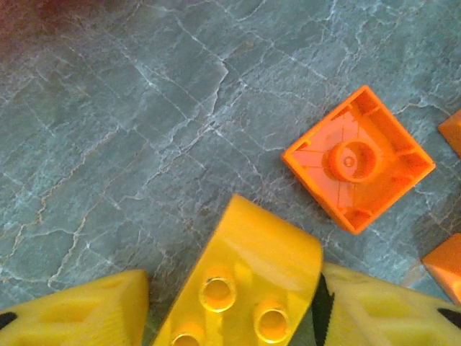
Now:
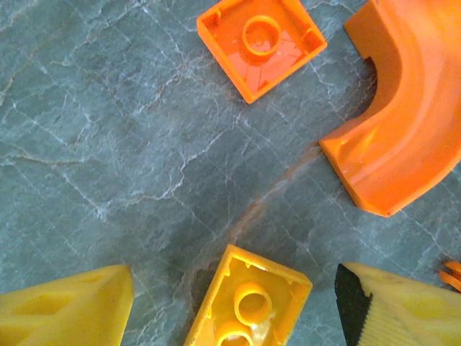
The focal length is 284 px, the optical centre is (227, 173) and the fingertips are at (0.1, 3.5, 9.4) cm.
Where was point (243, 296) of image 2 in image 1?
out of view
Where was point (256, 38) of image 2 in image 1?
[346, 157]
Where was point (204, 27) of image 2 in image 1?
[294, 159]
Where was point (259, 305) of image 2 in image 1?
out of view
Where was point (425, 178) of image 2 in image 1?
out of view
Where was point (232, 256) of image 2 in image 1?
out of view
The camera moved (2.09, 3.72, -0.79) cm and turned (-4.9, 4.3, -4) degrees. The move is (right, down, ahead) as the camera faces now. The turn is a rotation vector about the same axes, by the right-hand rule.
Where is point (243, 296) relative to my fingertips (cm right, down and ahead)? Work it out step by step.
Same point in image 1: out of view, so can't triangulate
Depth ≈ 9.7 cm
Right of the camera = (x − centre x) × depth / focal length = (243 − 227) × 9.7 / 284 = 0.5 cm
Down from the camera = (y − centre y) × depth / focal length = (296 − 173) × 9.7 / 284 = 4.2 cm
From the fingertips = (right, down, depth) − fingertips = (0.5, 4.2, 9.7) − (0.1, 3.5, 9.4) = (0.4, 0.7, 0.3) cm
Between the fingers? yes
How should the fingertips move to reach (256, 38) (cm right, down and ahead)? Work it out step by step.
Same point in image 1: (346, 157)
Lens distortion: small
Without the rotation = (346, 157) rotated by (4.9, -4.3, 4) degrees = (324, 141)
Shift in y = 141 − 38 = 103 px
Pixels from centre = 141 − 173 = -32 px
Depth = (focal length × move down − pixels from centre × move ahead) / shift = (284 × 3.72 − (-32) × (-0.79)) / 103 = (1056.48 − 25.28) / 103 = 1031.2 / 103 = 10.0 cm
Right of the camera = (x − centre x) × depth / focal length = (256 − 227) × 10.0 / 284 = 1.0 cm
Down from the camera = (y − centre y) × depth / focal length = (38 − 173) × 10.0 / 284 = -4.8 cm
From the fingertips = (right, down, depth) − fingertips = (1.0, -4.8, 10.0) − (0.1, 3.5, 9.4) = (0.9, -8.3, 0.6) cm
Between the fingers? no
